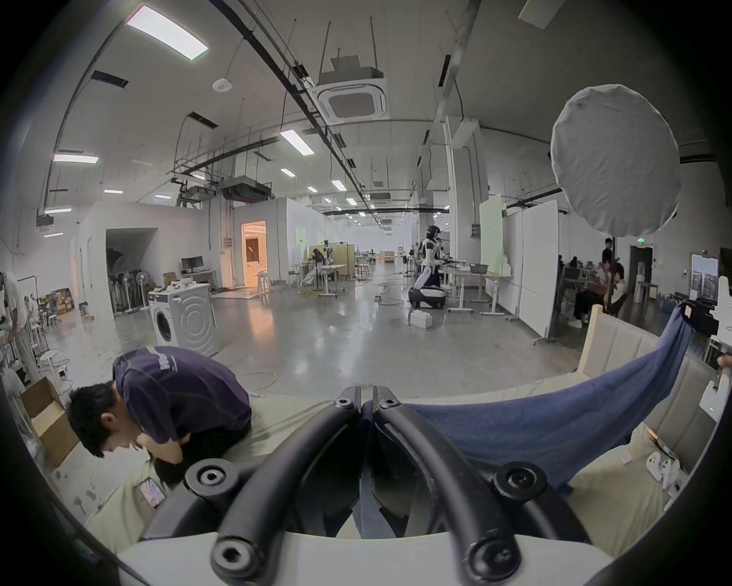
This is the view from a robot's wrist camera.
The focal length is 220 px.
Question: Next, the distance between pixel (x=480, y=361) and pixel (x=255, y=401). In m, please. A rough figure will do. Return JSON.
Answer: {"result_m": 2.0}

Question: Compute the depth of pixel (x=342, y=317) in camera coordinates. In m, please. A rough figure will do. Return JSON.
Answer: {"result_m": 3.6}

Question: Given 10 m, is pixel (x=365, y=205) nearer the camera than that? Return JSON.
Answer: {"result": true}

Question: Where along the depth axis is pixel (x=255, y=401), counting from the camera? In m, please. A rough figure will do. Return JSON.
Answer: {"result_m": 0.8}

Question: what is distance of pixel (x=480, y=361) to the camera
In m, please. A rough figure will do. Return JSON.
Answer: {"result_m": 2.0}

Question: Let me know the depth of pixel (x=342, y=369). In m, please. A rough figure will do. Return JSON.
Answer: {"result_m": 2.0}

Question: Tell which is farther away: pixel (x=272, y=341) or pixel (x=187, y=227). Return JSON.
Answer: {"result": "pixel (x=187, y=227)"}

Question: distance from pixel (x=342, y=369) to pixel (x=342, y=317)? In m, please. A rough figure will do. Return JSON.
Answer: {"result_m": 1.6}

